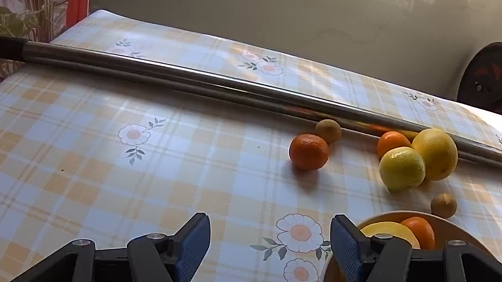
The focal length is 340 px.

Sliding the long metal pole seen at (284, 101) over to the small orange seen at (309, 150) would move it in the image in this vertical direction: down.
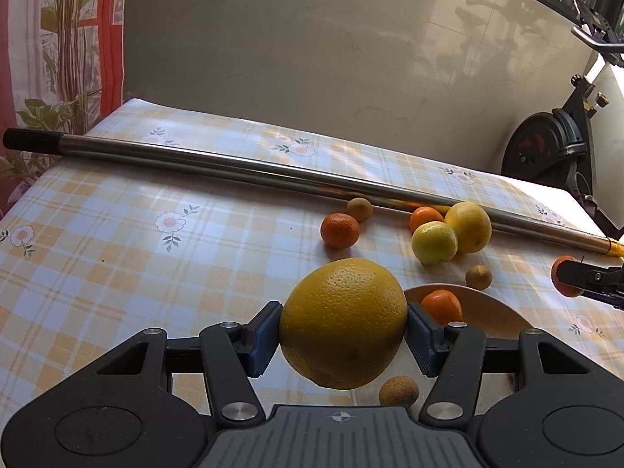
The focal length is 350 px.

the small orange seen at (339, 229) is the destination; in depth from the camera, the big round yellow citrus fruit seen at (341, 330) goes farther
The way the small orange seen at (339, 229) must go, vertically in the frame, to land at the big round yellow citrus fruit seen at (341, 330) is down.
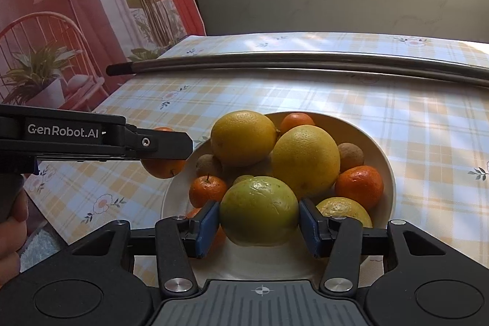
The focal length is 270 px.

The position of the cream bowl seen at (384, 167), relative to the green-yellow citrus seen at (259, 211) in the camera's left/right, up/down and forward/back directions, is 10.3 cm to the right, 0.9 cm up and 8.9 cm forward.
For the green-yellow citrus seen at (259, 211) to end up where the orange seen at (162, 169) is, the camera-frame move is 6.5 cm to the left, 1.2 cm up and 5.7 cm forward.
